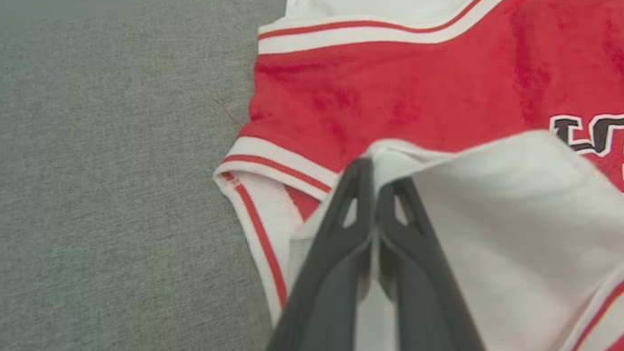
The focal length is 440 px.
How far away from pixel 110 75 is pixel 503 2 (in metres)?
0.216

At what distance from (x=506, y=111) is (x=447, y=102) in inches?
1.15

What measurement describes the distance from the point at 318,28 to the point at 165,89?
8.4 centimetres

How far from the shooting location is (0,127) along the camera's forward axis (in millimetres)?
224

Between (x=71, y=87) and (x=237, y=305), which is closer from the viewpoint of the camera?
(x=237, y=305)

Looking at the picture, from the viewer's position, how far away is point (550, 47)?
20.9cm

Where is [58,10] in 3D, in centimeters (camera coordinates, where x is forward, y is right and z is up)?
(26.9, -15.1, 9.9)

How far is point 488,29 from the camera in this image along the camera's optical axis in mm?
226

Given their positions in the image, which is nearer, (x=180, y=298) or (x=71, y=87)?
(x=180, y=298)

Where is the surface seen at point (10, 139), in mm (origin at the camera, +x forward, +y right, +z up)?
(220, -143, 17)

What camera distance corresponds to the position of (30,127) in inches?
8.77

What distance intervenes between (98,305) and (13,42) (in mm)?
169

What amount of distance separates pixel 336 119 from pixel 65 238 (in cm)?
12.6

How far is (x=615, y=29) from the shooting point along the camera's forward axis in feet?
0.688

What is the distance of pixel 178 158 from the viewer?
20.8 cm

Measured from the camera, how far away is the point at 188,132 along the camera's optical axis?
0.215 m

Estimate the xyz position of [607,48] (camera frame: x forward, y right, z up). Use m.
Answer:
(0.210, 0.155, 0.067)

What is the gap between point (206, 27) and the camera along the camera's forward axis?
253mm

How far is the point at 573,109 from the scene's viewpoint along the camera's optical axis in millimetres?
199

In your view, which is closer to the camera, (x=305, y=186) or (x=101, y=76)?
(x=305, y=186)

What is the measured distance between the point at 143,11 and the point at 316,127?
139mm
